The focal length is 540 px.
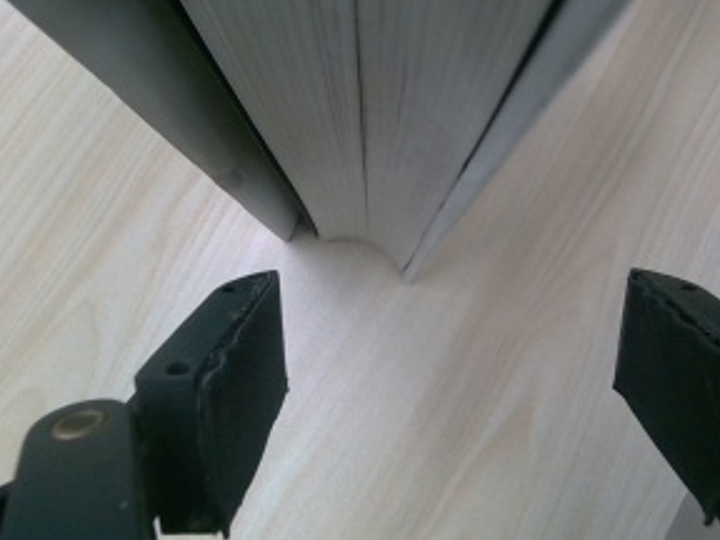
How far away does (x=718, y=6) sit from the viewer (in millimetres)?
230

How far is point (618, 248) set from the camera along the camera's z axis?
220 mm

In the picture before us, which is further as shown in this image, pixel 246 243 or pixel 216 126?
pixel 246 243

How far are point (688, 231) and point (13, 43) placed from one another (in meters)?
0.316

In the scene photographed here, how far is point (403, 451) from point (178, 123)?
16.0 centimetres

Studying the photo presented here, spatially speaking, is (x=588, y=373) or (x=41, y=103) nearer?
(x=588, y=373)

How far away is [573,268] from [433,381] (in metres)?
0.075

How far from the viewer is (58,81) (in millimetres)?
260

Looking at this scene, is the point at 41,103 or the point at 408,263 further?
the point at 41,103

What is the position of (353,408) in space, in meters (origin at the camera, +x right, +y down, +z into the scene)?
(-0.002, 0.057, 0.223)

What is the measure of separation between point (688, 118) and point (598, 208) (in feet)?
0.188

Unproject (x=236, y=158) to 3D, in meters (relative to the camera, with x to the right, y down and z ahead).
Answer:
(-0.031, -0.028, 0.141)

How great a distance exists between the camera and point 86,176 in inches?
9.88

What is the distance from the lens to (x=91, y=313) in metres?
0.241

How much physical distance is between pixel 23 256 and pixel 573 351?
24.0 cm

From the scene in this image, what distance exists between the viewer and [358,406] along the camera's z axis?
223 mm

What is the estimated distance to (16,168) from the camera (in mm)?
255

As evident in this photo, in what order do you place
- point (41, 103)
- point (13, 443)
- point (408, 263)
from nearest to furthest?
1. point (408, 263)
2. point (13, 443)
3. point (41, 103)

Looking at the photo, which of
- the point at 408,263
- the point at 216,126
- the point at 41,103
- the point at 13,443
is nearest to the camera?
the point at 216,126

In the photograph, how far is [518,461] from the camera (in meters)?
0.213

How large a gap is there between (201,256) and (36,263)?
73mm

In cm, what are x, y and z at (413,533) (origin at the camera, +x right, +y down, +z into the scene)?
(2.2, 10.5, 21.3)

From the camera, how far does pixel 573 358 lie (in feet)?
0.708
